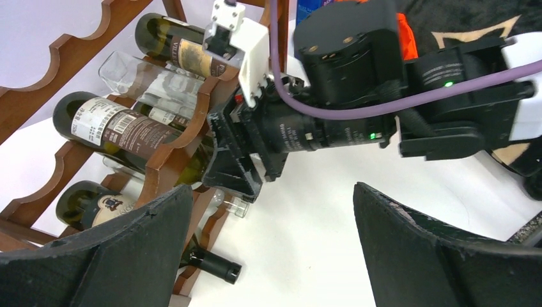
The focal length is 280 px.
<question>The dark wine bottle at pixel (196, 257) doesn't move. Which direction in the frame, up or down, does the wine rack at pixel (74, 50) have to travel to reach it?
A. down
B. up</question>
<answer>A</answer>
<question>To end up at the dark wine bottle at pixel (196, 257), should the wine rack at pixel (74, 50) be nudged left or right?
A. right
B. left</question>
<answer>A</answer>
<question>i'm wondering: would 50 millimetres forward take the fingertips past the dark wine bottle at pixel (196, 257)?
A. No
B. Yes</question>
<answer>A</answer>
